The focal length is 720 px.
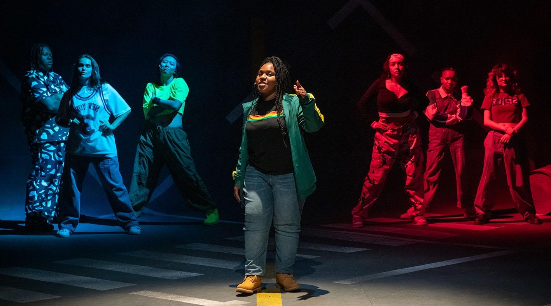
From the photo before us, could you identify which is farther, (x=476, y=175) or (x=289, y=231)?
(x=476, y=175)

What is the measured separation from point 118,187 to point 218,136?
149 inches

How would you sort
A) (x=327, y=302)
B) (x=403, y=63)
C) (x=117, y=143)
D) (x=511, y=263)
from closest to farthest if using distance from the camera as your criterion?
(x=327, y=302), (x=511, y=263), (x=403, y=63), (x=117, y=143)

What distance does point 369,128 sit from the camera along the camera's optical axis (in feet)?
44.0

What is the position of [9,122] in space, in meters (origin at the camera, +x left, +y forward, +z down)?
(4.21, 11.47, -0.48)

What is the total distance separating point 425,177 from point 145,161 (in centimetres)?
397

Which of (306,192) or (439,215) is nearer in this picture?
(306,192)

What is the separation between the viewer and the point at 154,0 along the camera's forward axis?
12.3 m

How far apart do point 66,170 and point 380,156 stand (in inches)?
160

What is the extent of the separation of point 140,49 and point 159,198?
101 inches

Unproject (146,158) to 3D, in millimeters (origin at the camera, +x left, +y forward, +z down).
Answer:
(1843, 10332, 83)

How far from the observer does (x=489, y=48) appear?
42.8 feet

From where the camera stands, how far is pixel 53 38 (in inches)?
455

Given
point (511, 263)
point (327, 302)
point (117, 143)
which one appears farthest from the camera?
point (117, 143)

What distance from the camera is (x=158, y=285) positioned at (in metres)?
6.00

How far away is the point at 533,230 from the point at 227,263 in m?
4.22

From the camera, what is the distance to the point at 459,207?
33.4 feet

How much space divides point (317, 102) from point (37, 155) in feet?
17.4

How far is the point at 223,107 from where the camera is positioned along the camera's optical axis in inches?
502

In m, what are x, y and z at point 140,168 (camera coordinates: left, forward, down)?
(1.92, 10.35, 0.22)

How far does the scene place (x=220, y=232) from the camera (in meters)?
9.38

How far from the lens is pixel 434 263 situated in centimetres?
684

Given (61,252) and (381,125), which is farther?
(381,125)
